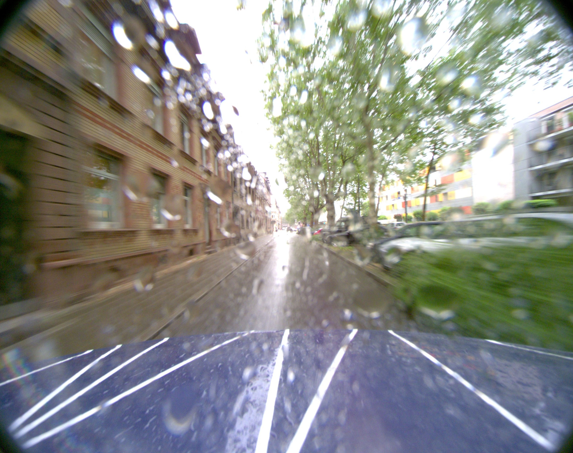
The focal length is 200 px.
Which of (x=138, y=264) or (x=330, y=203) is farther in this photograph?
(x=330, y=203)

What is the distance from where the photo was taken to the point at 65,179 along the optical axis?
4.01 meters

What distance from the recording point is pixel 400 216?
141 feet

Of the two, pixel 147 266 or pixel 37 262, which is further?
pixel 147 266

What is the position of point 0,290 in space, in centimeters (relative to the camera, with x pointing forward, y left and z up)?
(328, 468, -101)

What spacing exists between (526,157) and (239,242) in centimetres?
3150

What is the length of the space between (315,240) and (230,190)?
8.82 metres

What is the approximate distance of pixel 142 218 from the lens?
624cm

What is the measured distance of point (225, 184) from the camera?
14778 millimetres

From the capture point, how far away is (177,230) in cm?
839

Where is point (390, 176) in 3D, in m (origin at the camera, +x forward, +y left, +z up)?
(32.25, -16.52, 8.34)

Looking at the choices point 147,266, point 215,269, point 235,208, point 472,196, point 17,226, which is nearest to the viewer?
point 17,226

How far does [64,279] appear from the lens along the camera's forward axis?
388 cm

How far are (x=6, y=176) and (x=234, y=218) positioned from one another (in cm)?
1311

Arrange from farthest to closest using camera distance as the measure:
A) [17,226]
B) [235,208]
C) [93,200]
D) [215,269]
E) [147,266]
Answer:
[235,208] → [215,269] → [147,266] → [93,200] → [17,226]

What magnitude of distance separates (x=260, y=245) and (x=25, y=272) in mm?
14409

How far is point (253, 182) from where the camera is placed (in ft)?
89.9

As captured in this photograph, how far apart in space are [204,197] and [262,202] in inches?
1039

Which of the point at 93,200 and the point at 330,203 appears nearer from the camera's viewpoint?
the point at 93,200

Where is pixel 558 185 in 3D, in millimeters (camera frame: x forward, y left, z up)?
(20273, -27242, 4403)

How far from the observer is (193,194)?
9.79 m

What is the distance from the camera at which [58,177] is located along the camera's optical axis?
12.8 feet

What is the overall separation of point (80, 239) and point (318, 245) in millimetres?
13358
